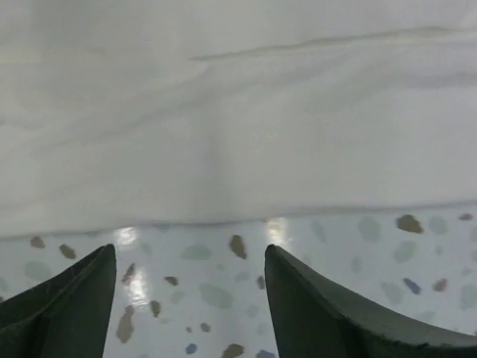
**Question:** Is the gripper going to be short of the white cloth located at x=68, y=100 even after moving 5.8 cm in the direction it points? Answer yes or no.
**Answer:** Yes

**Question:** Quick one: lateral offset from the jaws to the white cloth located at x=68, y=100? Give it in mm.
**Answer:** My estimate is 82 mm left.

